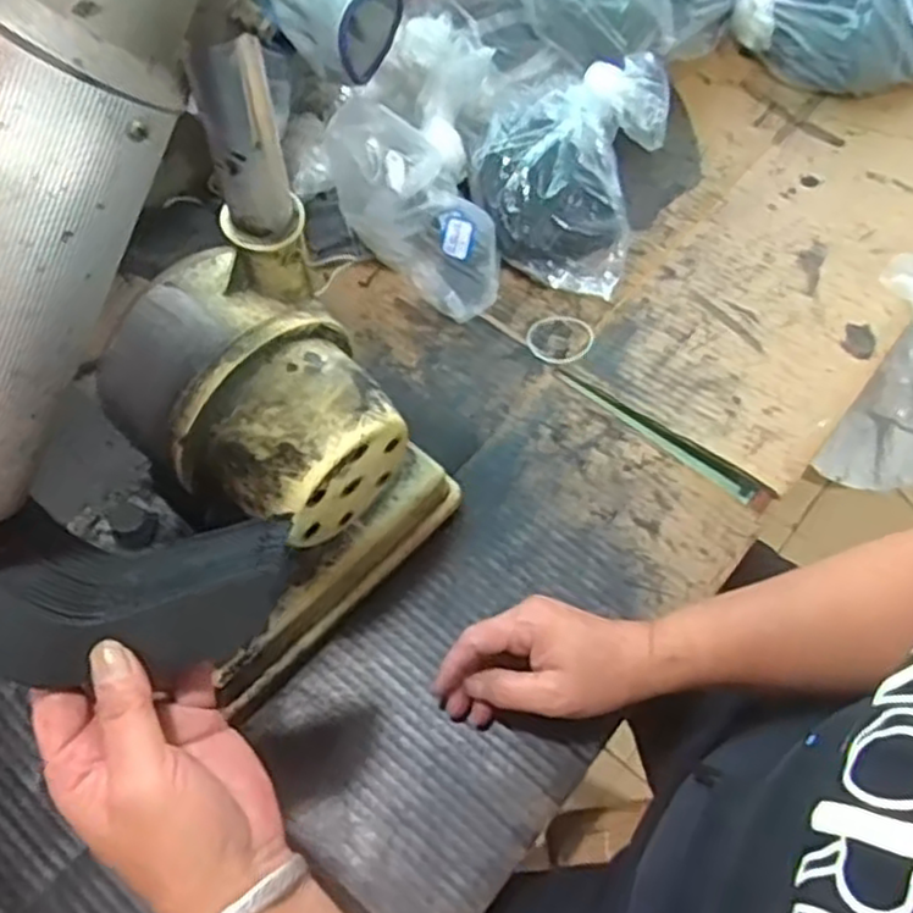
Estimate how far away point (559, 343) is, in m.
0.700
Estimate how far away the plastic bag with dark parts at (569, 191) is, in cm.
73.3
